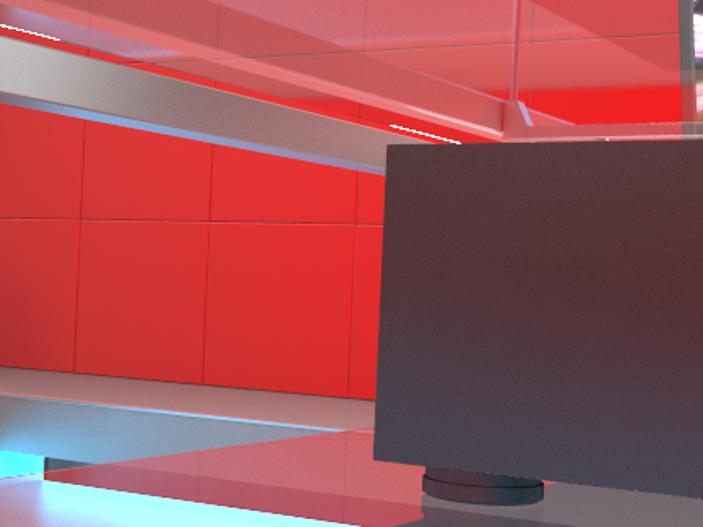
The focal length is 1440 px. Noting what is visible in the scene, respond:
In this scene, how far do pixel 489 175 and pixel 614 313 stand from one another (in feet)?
0.26

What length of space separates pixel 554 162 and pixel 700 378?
106mm

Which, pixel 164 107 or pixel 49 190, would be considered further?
pixel 49 190

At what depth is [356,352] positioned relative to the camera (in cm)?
413

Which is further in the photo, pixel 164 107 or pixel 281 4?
pixel 164 107

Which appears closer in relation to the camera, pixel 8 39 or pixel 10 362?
pixel 8 39

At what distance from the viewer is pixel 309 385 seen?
419cm

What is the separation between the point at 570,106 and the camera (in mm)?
865

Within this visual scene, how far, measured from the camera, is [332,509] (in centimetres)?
60

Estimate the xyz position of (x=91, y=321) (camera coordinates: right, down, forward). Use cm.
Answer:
(-83, 19, 457)

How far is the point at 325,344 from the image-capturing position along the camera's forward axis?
4.17 m

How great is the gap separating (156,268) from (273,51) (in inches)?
150

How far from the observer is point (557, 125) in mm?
966

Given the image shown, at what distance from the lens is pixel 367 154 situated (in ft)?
3.01

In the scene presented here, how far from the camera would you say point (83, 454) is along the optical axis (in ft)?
11.7

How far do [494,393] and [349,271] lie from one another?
11.6 feet

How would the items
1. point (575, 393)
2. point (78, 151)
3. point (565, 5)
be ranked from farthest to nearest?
point (78, 151), point (575, 393), point (565, 5)

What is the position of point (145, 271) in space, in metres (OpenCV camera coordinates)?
(-0.65, 0.03, 4.48)

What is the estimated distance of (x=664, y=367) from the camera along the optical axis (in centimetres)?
59

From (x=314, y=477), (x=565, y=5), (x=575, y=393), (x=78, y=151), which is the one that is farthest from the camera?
(x=78, y=151)

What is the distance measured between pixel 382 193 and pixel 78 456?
1.16 metres

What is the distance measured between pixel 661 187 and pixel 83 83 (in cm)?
26

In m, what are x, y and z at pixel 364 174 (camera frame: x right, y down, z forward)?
(0.03, -0.25, 4.13)
